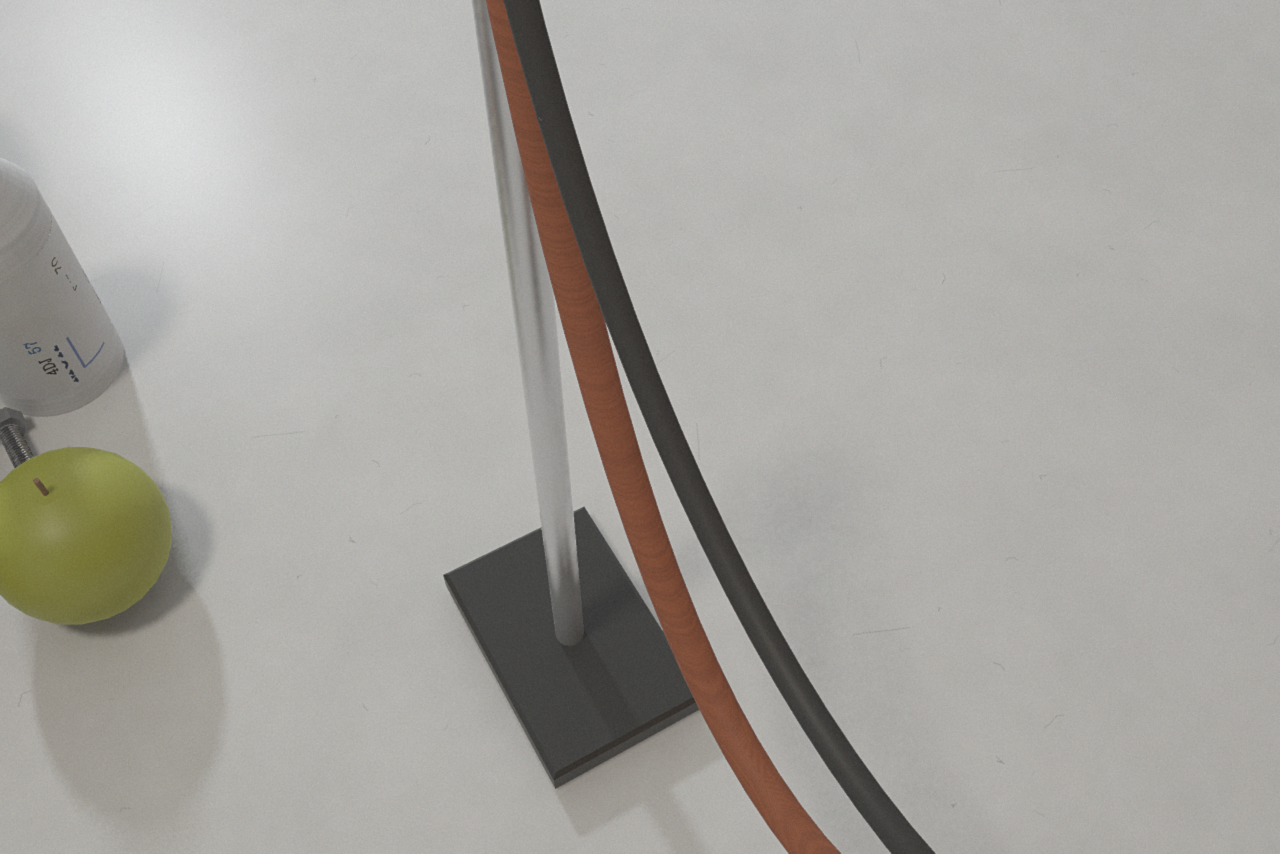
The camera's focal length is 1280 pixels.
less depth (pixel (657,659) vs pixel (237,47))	Pixel (657,659)
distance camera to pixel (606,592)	0.560 metres
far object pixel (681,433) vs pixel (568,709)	Pixel (568,709)
